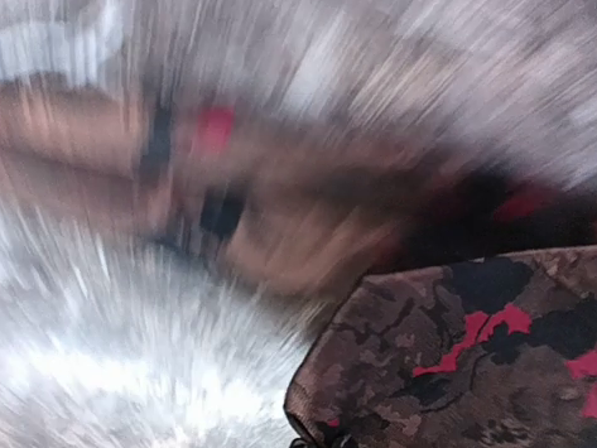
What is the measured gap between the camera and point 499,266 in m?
0.15

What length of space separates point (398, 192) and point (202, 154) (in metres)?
0.07

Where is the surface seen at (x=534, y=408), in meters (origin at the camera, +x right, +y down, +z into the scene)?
(0.101, 0.079, 0.155)

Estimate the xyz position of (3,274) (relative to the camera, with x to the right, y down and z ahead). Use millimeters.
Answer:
(-121, 20, 148)

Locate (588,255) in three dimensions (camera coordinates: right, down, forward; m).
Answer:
(0.120, 0.012, 0.150)

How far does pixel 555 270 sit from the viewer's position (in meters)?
0.15

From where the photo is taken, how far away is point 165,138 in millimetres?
146

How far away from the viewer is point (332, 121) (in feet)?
0.48

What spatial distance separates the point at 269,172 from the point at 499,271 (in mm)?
91

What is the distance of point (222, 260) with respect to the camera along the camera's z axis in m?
0.15

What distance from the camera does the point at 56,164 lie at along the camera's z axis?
0.15 m

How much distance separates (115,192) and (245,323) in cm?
6.7

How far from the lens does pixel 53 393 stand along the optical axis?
0.497ft

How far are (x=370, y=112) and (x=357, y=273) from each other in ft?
0.18

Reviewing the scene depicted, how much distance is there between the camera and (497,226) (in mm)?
149

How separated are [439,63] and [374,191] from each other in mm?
54

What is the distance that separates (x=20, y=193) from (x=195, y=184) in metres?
0.07

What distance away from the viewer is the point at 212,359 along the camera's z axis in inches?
5.94
